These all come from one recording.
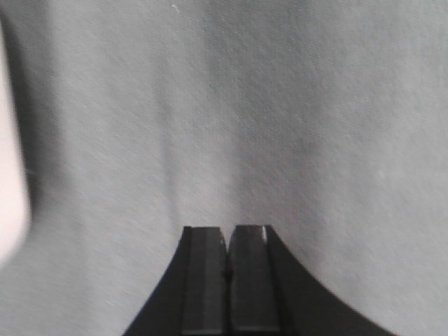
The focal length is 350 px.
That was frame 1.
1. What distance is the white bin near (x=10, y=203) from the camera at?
21.0 cm.
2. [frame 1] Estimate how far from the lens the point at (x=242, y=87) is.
20.4 cm.
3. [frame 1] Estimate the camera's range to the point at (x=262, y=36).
19.9 cm.
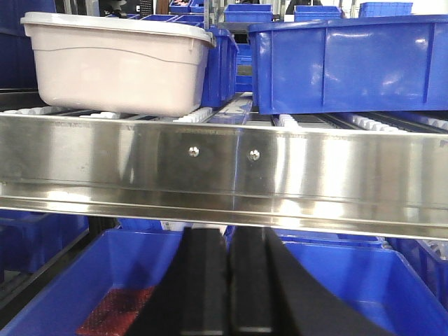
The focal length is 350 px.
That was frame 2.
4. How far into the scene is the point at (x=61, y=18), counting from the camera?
56.9 cm.
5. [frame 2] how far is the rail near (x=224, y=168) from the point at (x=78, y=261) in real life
64.1 cm.
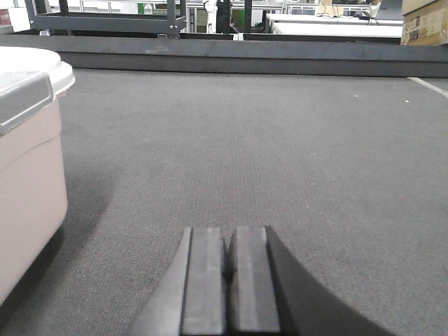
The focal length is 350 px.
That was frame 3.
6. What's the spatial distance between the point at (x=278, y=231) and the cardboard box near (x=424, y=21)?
92.2 cm.
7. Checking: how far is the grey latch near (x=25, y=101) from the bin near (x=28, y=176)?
5.3 cm.
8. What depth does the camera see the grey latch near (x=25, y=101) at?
22.6 cm.
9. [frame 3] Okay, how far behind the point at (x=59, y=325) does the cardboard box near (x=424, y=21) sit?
73.3 cm.
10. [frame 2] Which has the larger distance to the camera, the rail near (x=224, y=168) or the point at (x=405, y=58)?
The point at (x=405, y=58).
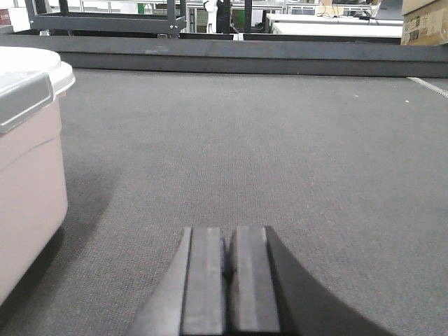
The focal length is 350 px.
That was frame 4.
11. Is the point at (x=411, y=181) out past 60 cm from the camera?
Nope.
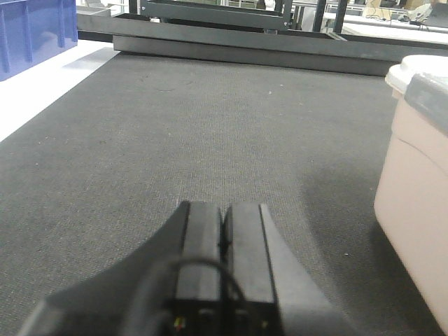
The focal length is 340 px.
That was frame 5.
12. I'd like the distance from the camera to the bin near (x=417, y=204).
25.7 cm.
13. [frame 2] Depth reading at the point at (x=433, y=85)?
64.8 cm.
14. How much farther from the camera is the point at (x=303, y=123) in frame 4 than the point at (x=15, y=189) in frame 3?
36.8 cm.
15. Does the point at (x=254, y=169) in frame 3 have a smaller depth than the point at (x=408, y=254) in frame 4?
Nope.
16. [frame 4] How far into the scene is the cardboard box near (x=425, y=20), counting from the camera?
97.4 cm.
